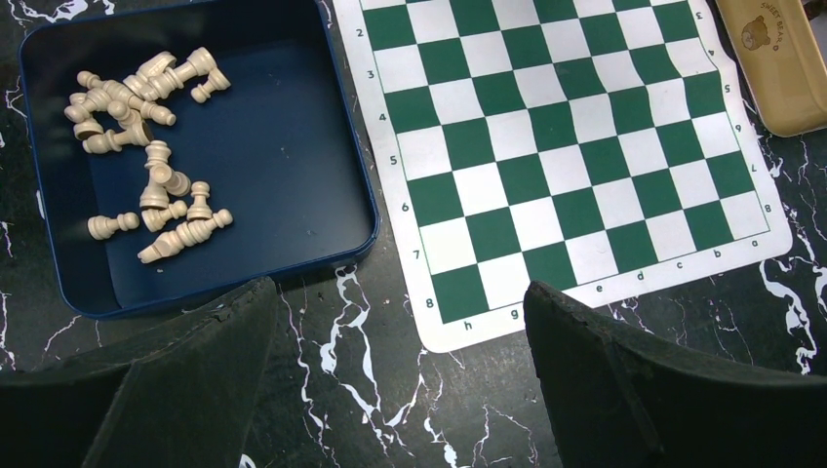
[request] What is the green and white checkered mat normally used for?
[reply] It is normally used as a board for playing chess.
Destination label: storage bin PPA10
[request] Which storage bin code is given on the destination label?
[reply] The label gives storage bin PPA10.
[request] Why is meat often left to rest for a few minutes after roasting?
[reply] Resting helps the meat hold on to its juices when it is cut.
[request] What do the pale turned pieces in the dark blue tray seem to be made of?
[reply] They seem to be made of light-coloured wood.
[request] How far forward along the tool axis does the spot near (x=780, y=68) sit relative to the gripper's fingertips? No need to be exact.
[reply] 25 centimeters
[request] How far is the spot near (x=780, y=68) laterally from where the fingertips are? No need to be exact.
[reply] Right: 32 centimeters
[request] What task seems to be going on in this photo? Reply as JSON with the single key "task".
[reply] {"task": "setting up or putting away a chess set"}
